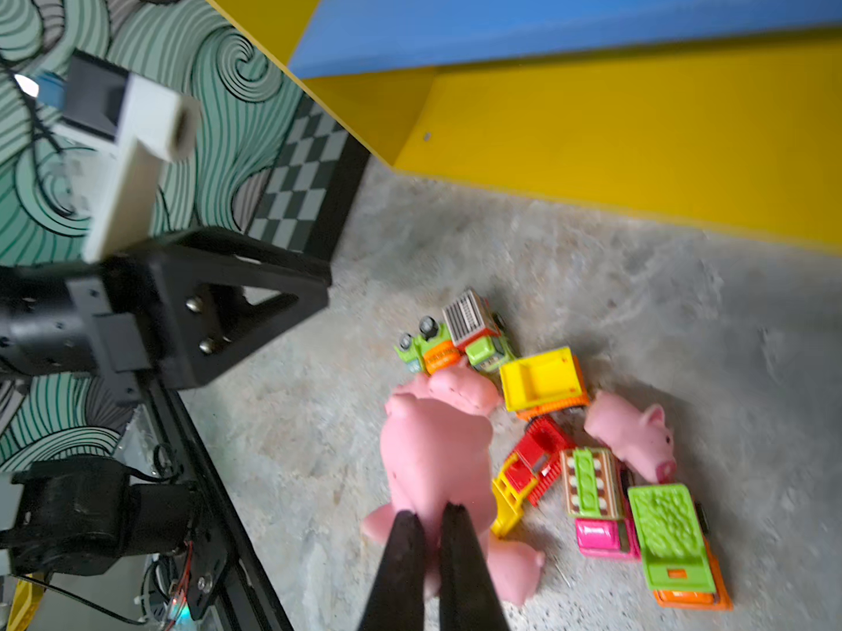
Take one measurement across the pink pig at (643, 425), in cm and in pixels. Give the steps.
Real span: about 3.0 cm
Edge pixels: (618, 458), (659, 405)
Apparent span = sqrt((659 - 618)^2 + (458 - 405)^2) = 67 px
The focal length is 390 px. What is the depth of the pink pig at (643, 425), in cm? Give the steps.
Distance from the camera = focal length * real span / apparent span = 390 * 3.0 / 67 = 17.5 cm
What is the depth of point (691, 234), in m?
0.221
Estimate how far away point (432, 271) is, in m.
0.332
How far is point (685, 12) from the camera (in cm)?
12.0
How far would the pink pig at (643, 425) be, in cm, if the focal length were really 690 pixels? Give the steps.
Distance from the camera = focal length * real span / apparent span = 690 * 3.0 / 67 = 30.9 cm
